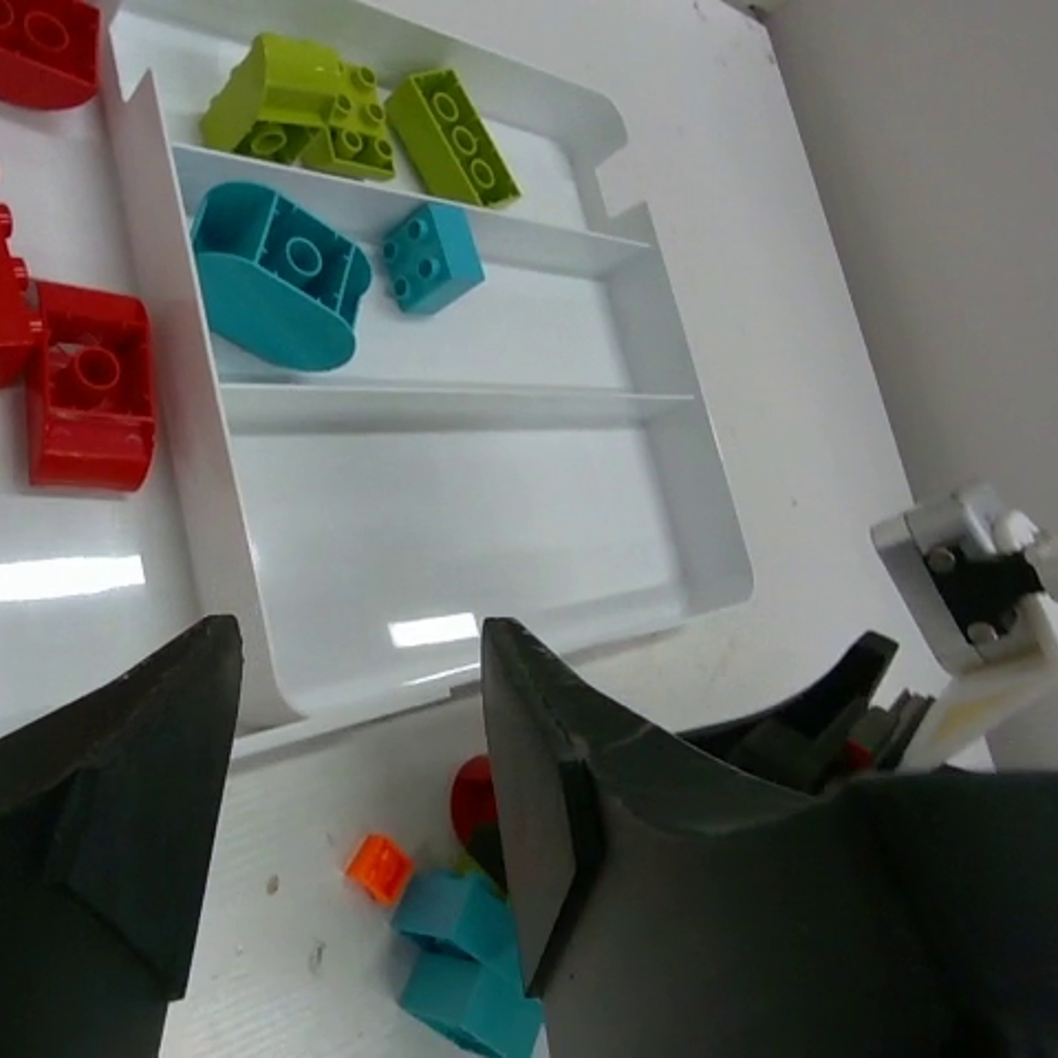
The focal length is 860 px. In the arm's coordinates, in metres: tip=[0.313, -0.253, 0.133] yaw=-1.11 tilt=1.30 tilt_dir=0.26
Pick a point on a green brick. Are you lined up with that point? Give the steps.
Green brick: at (433, 115)
Spot straight below the gripper: (126, 723)
Offset right in the picture ≈ 0.091 m
Offset up in the picture ≈ 0.253 m
Picture right, in the arm's axes = (cos(yaw), sin(yaw)) = (cos(-1.11), sin(-1.11)) = (0.445, -0.896)
Picture up, in the arm's axes = (-sin(yaw), cos(yaw)) = (0.896, 0.445)
Move = offset right × picture right + offset up × picture up = 0.091 × (0.445, -0.896) + 0.253 × (0.896, 0.445) = (0.267, 0.031) m
Target = tip + move = (0.313, -0.253) + (0.267, 0.031) = (0.580, -0.222) m
Length of the move = √(0.267² + 0.031²) = 0.269 m
Lined up (within 0.02 m)? 0.269 ≥ 0.02, so no
